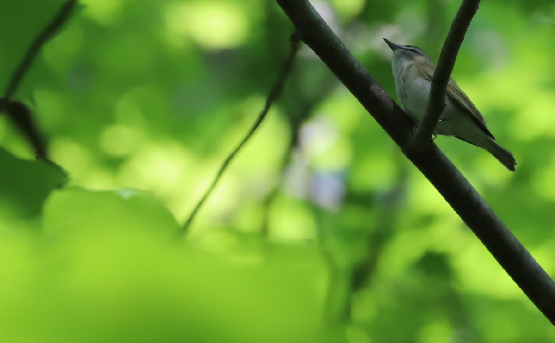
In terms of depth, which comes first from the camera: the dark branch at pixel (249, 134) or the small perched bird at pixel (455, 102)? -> the dark branch
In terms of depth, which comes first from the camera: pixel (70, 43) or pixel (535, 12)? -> pixel (70, 43)
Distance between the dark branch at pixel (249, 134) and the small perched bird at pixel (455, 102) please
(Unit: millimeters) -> around 171 millimetres
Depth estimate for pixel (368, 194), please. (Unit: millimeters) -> around 513 millimetres
